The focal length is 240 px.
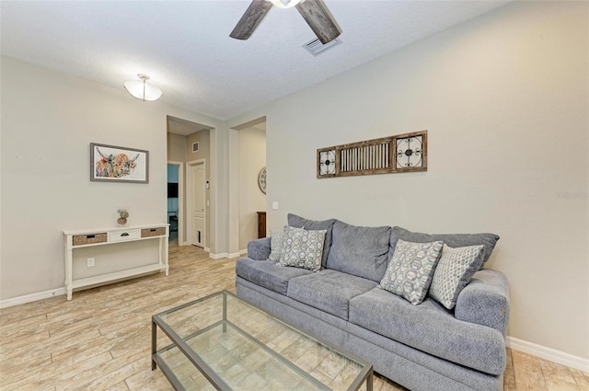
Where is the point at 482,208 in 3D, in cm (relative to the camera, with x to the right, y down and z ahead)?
(159, 11, 203)

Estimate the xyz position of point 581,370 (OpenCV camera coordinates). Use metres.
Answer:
(1.98, 1.21, 1.66)

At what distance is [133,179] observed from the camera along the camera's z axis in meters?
3.55

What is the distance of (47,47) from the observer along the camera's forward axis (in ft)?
8.13

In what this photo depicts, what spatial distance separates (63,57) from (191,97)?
4.65 ft

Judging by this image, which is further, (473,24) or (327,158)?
(327,158)

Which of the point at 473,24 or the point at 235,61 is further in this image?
the point at 235,61

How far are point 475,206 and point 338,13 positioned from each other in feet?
6.57

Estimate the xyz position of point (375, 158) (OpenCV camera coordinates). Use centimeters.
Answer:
(89, -40, 264)

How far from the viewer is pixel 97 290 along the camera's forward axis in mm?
3109

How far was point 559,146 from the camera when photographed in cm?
174

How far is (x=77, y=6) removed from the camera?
1.95 m

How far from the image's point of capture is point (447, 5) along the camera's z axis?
194 centimetres

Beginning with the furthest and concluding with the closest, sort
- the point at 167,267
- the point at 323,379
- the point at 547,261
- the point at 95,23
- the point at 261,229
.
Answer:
the point at 261,229 → the point at 167,267 → the point at 95,23 → the point at 547,261 → the point at 323,379

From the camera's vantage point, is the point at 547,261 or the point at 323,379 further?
the point at 547,261

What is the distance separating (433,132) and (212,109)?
11.5 feet

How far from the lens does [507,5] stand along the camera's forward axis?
1930mm

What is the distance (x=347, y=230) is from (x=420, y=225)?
0.70 metres

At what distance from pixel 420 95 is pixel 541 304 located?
1995 mm

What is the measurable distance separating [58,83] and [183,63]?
5.39 feet

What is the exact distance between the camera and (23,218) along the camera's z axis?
2744 mm

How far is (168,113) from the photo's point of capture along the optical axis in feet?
12.9

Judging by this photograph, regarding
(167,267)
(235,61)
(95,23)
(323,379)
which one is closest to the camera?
(323,379)
